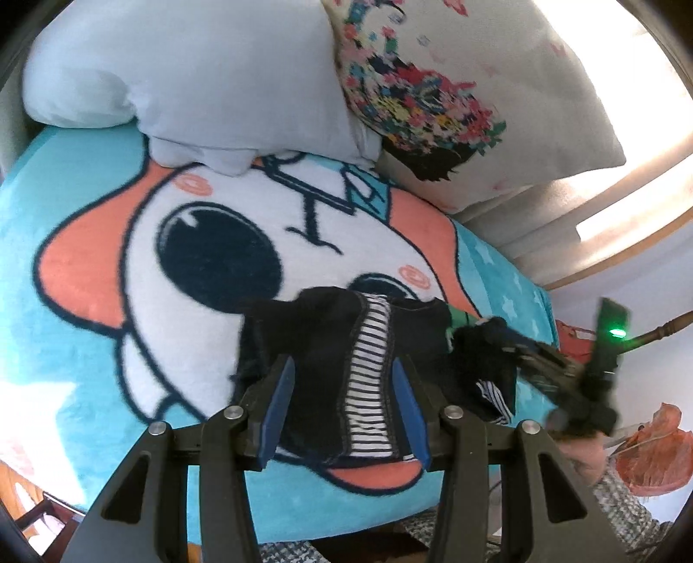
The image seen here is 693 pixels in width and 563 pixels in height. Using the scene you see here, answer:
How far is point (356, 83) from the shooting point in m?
0.192

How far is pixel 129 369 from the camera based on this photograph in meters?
0.121

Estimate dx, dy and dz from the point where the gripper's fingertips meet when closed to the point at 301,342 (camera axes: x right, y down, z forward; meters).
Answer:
(-0.026, -0.002, 0.031)

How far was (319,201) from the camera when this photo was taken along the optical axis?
0.831 ft

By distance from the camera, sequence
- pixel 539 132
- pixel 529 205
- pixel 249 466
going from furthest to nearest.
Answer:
1. pixel 529 205
2. pixel 539 132
3. pixel 249 466

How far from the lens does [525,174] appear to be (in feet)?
0.763

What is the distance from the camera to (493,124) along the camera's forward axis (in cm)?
17.8

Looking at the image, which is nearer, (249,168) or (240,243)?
(240,243)

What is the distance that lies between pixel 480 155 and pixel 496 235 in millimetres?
289

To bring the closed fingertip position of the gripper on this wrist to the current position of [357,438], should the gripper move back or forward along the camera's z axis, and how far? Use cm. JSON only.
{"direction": "forward", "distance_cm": 3.5}

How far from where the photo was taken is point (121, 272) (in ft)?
0.441

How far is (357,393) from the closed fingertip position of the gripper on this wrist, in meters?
0.064

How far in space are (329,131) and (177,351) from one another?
0.235 m

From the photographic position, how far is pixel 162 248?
0.158 m

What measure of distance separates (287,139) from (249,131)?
0.041m

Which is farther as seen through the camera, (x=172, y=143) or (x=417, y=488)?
(x=417, y=488)

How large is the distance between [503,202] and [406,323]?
0.330 m

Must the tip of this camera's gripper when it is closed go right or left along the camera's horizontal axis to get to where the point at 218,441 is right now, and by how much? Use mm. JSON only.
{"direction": "left", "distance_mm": 35}

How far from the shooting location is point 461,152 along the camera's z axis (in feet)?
0.741

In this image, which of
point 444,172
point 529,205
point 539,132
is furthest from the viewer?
point 529,205

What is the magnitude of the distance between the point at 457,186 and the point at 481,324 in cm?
16.8

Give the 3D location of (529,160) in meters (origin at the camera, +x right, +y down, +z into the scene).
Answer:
(0.197, -0.138, 0.207)

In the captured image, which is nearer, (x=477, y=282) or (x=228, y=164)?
(x=228, y=164)

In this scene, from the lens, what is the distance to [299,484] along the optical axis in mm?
153

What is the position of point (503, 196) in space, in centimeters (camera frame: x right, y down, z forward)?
(25.6, -15.1, 35.3)

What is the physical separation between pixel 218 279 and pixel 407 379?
0.147 m

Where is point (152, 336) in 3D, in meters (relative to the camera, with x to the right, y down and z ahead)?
(-0.124, 0.030, 0.137)
